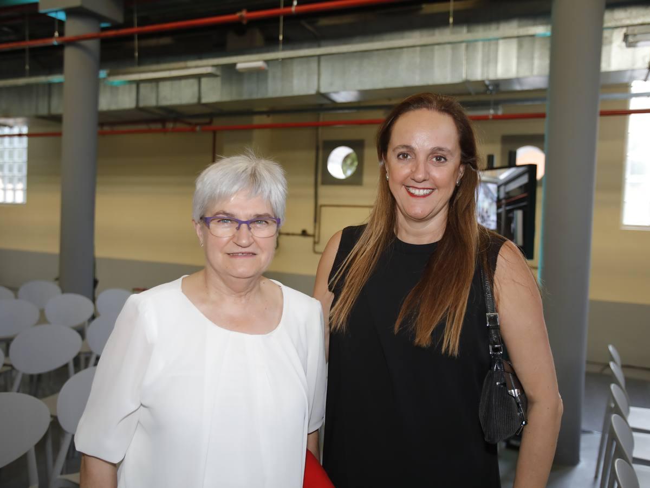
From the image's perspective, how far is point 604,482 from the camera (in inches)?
117

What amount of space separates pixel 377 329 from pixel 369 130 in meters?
6.70

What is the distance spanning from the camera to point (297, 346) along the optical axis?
143 centimetres

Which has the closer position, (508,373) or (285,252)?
(508,373)

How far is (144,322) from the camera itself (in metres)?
1.25

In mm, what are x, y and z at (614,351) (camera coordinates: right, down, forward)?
(2163, 803, 3757)

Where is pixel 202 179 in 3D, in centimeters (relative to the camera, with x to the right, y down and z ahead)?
(-32, -17, 132)

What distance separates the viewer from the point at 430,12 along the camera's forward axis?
6460 millimetres

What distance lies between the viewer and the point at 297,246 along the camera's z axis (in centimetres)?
849

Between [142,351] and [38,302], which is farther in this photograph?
[38,302]

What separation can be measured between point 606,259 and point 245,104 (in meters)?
5.21

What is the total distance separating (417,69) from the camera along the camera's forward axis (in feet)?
18.1

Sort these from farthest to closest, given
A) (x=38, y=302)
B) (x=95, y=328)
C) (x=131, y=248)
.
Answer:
(x=131, y=248) → (x=38, y=302) → (x=95, y=328)

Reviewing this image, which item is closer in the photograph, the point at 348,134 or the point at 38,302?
the point at 38,302

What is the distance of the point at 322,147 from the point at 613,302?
15.7 ft

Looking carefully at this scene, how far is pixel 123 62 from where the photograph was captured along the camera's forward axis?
8.40 meters

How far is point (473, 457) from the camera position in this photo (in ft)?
4.53

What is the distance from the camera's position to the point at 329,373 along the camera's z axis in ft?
5.12

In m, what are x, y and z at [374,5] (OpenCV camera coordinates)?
(0.61, -2.93, 6.20)

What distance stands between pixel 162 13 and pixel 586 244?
6320 millimetres

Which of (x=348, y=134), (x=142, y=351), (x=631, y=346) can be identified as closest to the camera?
(x=142, y=351)

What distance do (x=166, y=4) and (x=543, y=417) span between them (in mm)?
6779

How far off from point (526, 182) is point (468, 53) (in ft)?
7.71
